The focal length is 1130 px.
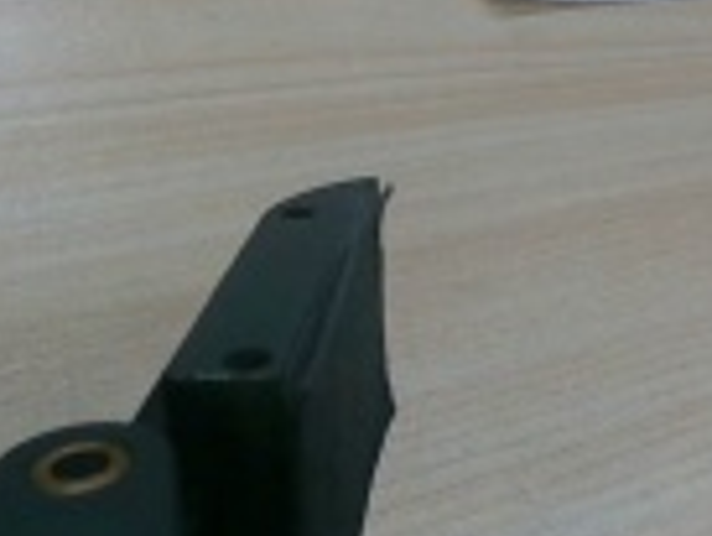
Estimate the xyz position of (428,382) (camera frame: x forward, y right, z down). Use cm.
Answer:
(15.5, 1.0, 1.5)

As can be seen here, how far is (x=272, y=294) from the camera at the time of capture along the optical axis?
84 millimetres

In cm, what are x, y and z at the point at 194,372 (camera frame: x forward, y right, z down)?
(7.5, -1.0, 0.6)

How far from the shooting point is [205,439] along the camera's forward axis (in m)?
0.075

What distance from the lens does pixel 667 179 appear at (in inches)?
7.55

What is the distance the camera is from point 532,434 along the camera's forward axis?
0.500 feet

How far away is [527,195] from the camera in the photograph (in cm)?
18.2

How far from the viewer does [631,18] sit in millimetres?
223

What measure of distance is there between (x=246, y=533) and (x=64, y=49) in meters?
0.124

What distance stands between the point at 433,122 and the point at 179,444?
0.122 metres

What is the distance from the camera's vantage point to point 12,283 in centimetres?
15.3

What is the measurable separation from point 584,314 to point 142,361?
2.50 inches

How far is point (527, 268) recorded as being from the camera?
172mm

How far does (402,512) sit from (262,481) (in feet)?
0.228

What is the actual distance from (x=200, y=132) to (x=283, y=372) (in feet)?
0.356

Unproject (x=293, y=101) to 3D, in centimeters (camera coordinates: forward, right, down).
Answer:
(18.6, -0.9, -2.7)

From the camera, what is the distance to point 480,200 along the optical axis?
0.180 m

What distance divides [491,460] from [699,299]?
4.9cm
